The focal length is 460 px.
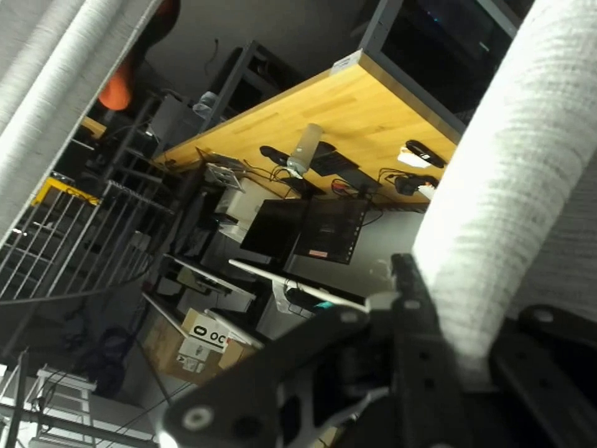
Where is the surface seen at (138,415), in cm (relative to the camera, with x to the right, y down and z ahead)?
(-122.5, 147.7, 358.7)

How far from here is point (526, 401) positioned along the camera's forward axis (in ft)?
0.267

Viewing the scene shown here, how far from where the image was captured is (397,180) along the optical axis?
197.8cm

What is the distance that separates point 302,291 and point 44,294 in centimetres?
272.7

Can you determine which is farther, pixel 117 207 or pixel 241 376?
pixel 117 207

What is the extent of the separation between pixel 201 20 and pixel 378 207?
2.041 meters

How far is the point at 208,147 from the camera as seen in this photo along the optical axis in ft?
9.649

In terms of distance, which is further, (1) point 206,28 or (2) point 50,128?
(1) point 206,28

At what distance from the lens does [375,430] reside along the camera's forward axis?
0.084 metres

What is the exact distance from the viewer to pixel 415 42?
1.702 meters

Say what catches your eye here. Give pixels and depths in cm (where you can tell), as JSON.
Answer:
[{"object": "curtain", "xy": [523, 156]}, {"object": "wooden desk", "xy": [362, 118], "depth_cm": 165.8}, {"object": "wire rack", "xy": [69, 242]}]

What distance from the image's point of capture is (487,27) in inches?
68.87

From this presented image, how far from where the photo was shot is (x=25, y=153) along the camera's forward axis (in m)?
0.896

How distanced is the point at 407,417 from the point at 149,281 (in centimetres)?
461.8

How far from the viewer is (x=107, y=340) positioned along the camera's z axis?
4.161 metres

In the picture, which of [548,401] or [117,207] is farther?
[117,207]

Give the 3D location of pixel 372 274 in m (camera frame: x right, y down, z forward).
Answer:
(0.383, 0.259, 2.341)

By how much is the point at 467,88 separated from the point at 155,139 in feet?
8.489
